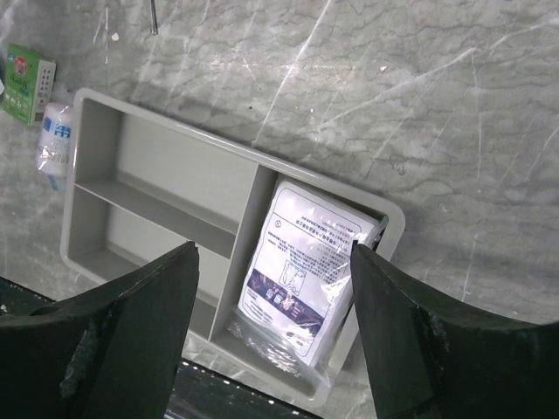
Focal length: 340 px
The extra depth of the tray at [157, 166] over the point at [314, 81] is 2in.
The extra depth of the point at [361, 381] over the point at [384, 305] is 6in.
The extra depth of the point at [128, 154] over the point at [231, 71] is 2in.
The distance from the camera to the packet at [301, 262] is 8in.
Judging by eye, the point at [235, 177] is 10in from the camera.
Relative to the camera, the point at [132, 40] sits at a depth of 10in.
The tray at [157, 166] lies at a distance from the packet at [301, 262] of about 6in.
The distance from the point at [384, 305] to the point at [361, 381] is 7in.
